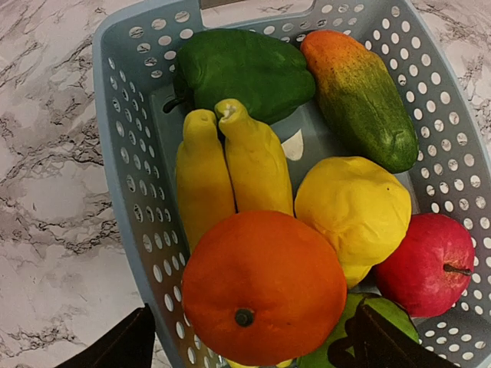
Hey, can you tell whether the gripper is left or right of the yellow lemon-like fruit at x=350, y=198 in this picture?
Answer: Left.
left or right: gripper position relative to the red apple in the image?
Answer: Left.
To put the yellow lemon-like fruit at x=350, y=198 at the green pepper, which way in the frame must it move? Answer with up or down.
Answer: Up.
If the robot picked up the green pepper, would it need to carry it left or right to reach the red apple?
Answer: Right.
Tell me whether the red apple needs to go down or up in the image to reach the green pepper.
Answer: Up.
